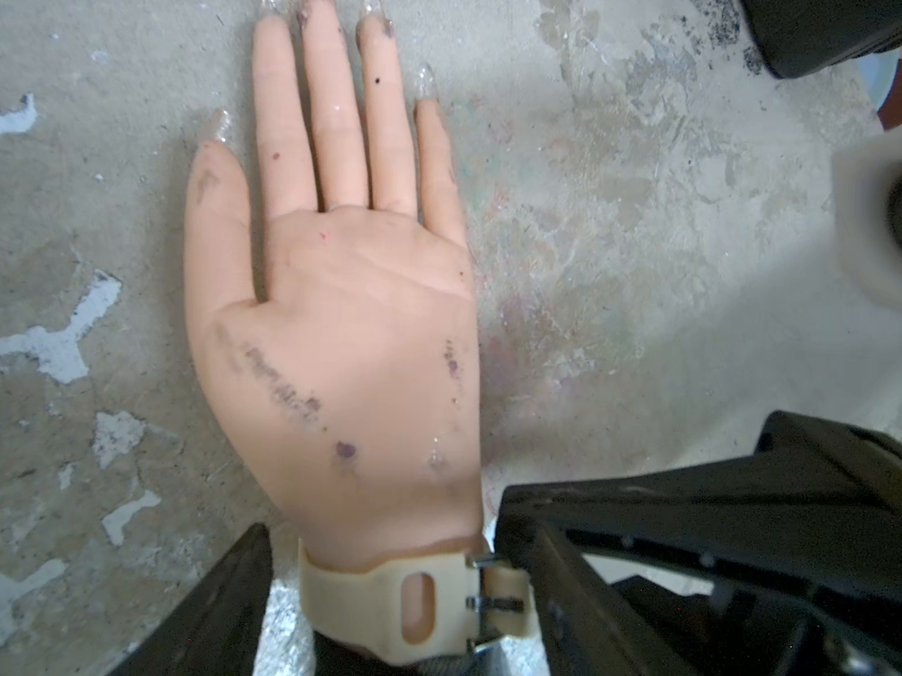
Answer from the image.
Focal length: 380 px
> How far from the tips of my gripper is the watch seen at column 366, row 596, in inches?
0.5 in
